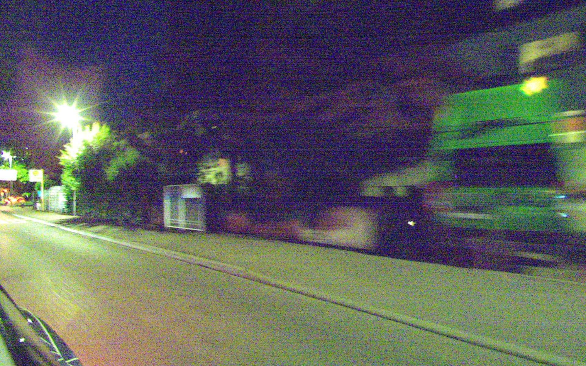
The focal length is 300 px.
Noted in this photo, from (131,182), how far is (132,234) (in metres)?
3.60

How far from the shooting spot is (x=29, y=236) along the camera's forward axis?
11.2 meters

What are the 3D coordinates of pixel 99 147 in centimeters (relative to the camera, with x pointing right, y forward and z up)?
(-1041, 1674, 186)

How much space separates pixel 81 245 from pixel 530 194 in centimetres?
1120

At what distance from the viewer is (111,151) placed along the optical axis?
1808cm

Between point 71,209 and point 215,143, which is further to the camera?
point 71,209

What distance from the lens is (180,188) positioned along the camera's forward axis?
1070cm

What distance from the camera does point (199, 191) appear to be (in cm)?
985

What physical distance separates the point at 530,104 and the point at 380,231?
3.61 m

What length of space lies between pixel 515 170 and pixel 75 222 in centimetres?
1788

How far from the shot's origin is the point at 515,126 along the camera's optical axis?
197 inches

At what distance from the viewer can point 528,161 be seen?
4.92 meters

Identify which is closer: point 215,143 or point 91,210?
point 215,143

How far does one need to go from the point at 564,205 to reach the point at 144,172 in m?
13.9

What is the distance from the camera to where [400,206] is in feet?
26.1

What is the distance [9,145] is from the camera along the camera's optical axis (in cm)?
4095

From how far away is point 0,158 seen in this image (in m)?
38.7

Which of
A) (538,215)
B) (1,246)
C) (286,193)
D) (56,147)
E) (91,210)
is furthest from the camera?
(56,147)

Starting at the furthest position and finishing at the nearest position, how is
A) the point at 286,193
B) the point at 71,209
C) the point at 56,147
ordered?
the point at 56,147 → the point at 71,209 → the point at 286,193

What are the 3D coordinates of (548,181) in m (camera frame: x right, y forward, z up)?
(4.04, 4.73, 0.00)

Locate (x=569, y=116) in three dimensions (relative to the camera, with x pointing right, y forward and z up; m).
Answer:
(4.31, 4.68, 0.98)

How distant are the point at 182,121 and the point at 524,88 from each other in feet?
33.8
